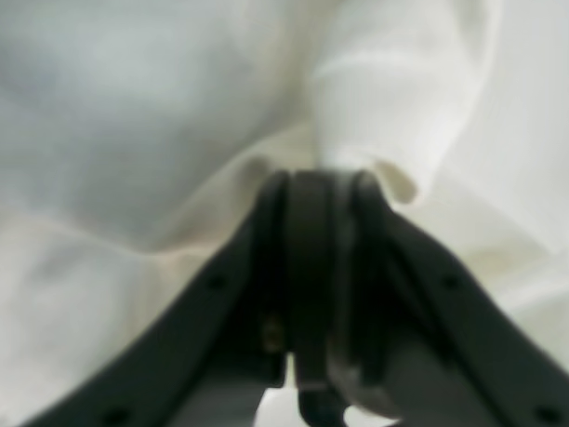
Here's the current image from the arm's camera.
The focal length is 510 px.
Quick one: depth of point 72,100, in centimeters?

17.3 cm, roughly.

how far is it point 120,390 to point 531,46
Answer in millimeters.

I'd say 217 mm.

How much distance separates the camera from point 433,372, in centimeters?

Maybe 7.3 cm.

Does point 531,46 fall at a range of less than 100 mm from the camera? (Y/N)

N

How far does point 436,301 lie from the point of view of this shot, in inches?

It's 3.0 in away.

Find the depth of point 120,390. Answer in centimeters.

Its depth is about 6.4 cm.

